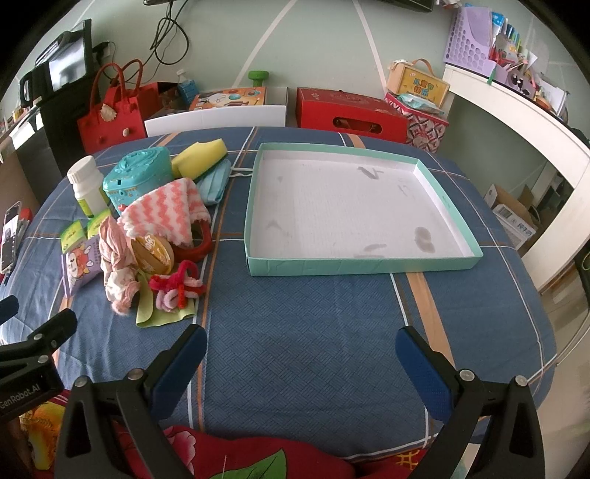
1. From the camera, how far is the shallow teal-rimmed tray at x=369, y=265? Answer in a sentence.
I'd estimate 21.9 cm.
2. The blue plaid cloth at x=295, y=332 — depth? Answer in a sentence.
I'd estimate 19.0 cm.
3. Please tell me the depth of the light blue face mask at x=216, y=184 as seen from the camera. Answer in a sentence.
It's 27.1 cm away.
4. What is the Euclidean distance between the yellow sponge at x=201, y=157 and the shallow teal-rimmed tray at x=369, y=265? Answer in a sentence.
My estimate is 24.6 cm.
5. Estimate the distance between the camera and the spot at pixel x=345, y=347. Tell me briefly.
Roughly 18.3 cm from the viewpoint.
